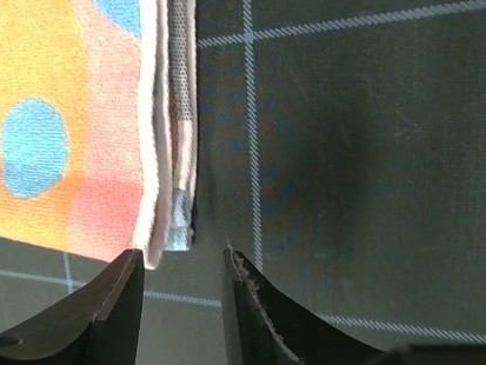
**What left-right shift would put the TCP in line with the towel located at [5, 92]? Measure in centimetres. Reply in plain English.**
Roughly 7.9 cm to the left for the towel.

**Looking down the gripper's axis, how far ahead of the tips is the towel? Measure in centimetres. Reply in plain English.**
8.7 cm from the fingertips.

